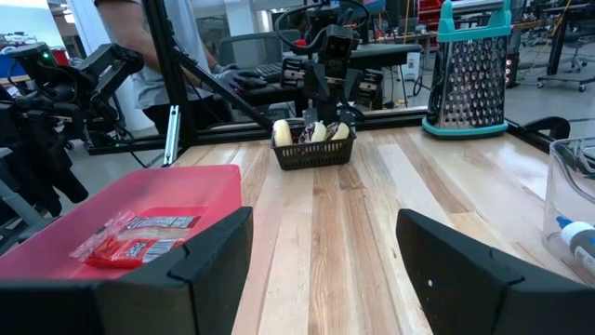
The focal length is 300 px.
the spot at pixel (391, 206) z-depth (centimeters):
42.6
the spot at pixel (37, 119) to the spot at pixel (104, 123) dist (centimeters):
17.7
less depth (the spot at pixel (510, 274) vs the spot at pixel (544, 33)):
spot at pixel (510, 274)
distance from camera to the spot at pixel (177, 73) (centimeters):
71.0
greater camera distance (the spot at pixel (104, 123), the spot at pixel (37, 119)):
spot at pixel (104, 123)
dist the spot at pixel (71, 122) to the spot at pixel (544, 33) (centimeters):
514.5
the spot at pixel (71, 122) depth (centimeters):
64.8
